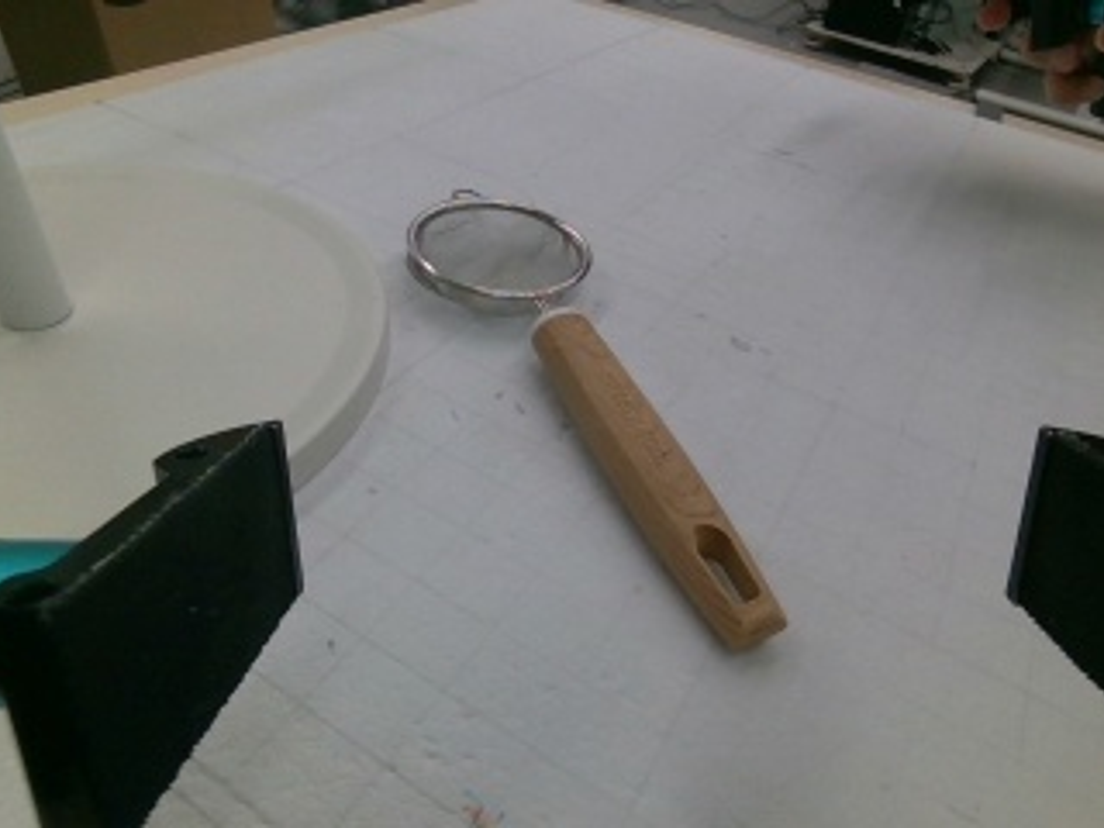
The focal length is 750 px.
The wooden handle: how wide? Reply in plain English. I'd put it at 20 mm.
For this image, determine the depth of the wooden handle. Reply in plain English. Roughly 198 mm from the viewpoint.
